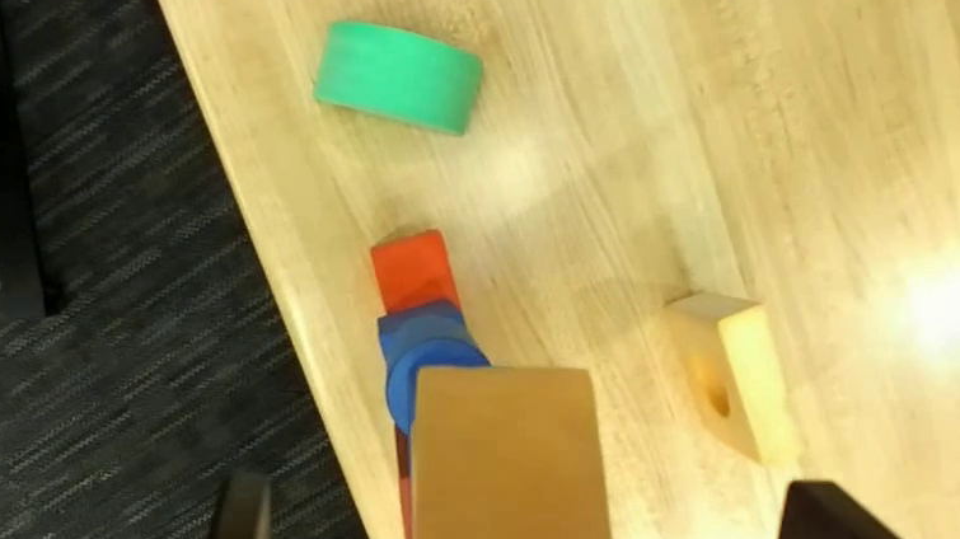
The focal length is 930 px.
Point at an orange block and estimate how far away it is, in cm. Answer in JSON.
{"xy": [408, 261], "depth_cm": 46.0}
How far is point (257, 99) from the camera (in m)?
0.48
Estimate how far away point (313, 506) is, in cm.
152.6
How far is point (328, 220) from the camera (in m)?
0.49
